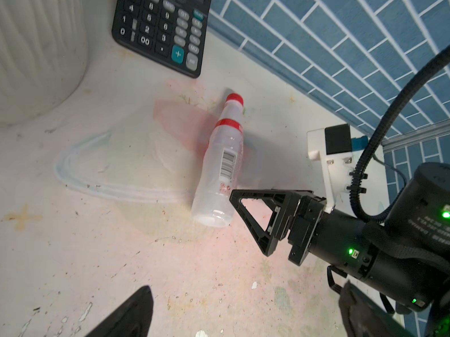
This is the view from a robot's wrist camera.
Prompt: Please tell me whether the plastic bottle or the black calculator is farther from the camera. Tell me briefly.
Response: the black calculator

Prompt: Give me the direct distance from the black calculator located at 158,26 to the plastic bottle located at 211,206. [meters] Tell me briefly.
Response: Close to 0.256 meters.

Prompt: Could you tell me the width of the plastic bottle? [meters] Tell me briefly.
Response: The plastic bottle: about 0.051 meters.

